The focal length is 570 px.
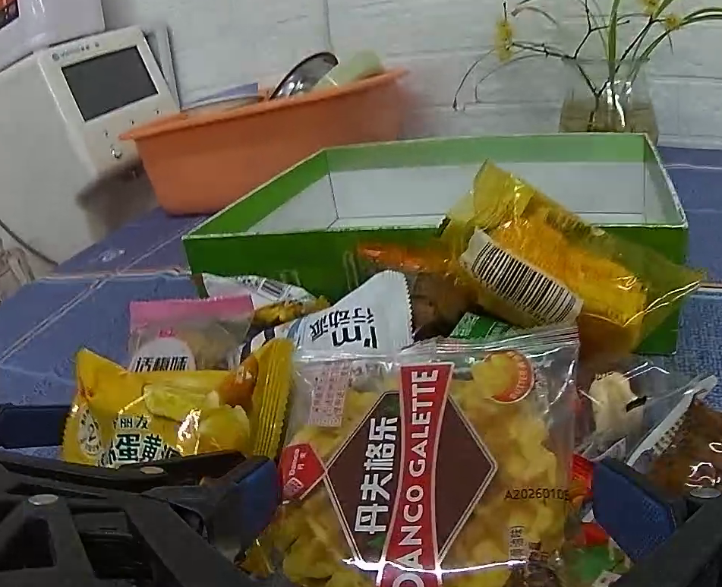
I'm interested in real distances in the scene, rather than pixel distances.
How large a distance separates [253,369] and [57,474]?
90 mm

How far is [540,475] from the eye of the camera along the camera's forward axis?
14.0 centimetres

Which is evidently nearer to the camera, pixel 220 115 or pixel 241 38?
pixel 220 115

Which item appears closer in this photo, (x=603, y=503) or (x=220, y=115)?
(x=603, y=503)

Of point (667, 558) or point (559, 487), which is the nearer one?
point (667, 558)

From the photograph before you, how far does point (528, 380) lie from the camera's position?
0.547 ft

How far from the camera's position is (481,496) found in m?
0.14

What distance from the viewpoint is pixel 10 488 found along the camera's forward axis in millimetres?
110

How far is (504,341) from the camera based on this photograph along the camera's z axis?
18.5 cm

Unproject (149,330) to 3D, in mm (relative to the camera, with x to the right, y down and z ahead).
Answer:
(-104, 17, 263)

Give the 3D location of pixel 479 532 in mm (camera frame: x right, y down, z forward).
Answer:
(29, 60, 131)

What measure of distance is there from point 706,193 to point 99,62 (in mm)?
826

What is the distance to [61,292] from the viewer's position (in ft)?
1.69

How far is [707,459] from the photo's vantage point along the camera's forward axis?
161 millimetres

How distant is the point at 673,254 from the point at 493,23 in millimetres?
526

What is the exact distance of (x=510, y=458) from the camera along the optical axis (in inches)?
5.74

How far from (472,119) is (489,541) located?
0.67 meters
